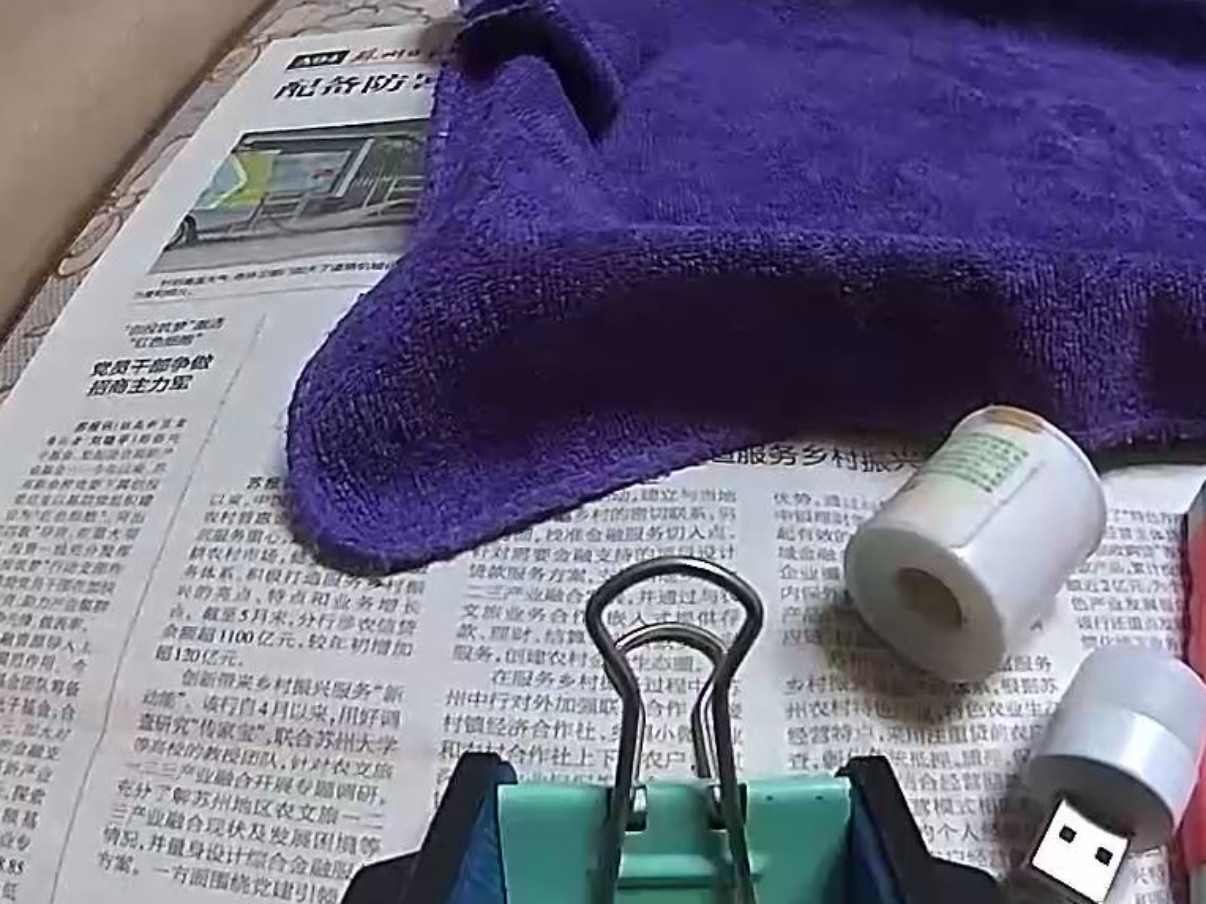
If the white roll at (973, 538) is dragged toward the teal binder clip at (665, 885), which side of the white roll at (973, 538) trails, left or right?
right

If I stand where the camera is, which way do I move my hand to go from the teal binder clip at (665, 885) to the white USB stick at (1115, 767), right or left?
right

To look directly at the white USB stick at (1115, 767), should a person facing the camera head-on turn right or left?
left

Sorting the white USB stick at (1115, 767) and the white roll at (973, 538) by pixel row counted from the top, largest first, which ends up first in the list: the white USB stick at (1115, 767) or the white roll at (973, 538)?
the white USB stick

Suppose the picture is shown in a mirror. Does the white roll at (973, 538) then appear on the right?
no

